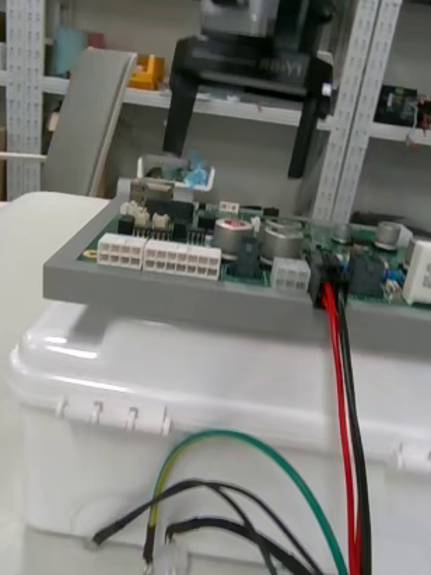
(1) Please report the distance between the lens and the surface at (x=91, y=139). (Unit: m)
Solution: 1.169 m.
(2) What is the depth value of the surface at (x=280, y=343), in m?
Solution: 0.236 m.
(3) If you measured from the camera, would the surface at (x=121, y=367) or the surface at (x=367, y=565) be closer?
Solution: The surface at (x=367, y=565).
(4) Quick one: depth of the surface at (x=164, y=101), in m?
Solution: 2.528 m.
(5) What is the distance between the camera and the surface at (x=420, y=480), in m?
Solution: 0.251 m.
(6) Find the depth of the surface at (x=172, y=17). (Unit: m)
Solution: 2.875 m.
